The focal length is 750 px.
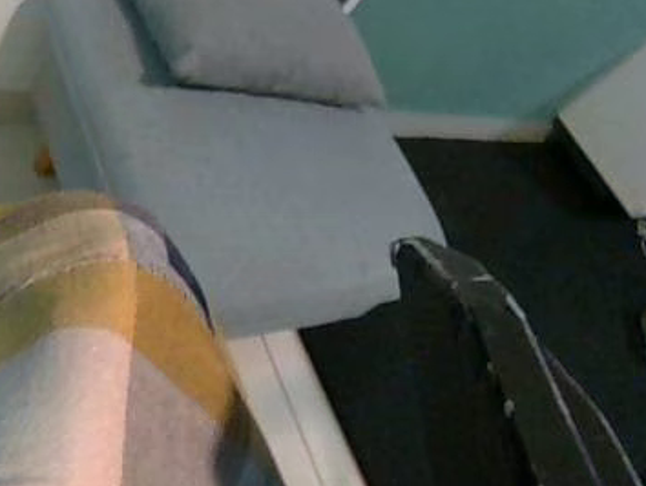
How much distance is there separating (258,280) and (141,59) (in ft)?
1.104

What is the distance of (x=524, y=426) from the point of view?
8.9 cm

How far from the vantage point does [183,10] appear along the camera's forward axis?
2.958ft

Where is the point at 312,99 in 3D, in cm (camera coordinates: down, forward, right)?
(-21.7, 110.5, -1.7)

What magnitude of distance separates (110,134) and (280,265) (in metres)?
0.265

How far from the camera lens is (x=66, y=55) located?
0.913 m

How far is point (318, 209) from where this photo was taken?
1.009 metres

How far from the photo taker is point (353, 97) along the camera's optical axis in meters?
1.119

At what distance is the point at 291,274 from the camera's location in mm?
928

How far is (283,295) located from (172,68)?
313mm

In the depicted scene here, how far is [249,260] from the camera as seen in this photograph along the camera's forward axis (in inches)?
35.18

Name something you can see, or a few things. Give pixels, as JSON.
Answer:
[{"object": "shirt", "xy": [26, 412]}]

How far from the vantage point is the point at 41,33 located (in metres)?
0.972

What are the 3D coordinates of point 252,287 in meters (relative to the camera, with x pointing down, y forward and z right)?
(0.052, 0.882, -0.086)

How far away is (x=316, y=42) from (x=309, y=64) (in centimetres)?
4.7
